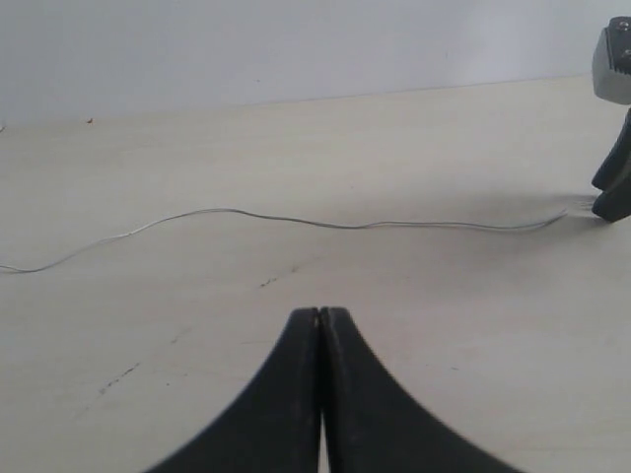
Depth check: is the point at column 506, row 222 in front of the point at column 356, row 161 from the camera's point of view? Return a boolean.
True

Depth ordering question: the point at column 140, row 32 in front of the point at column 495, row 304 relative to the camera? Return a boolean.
False

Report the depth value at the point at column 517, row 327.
About 13.0 inches.

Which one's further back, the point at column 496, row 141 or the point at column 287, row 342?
The point at column 496, row 141 is deeper.

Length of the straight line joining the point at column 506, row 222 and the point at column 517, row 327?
About 4.7 inches.

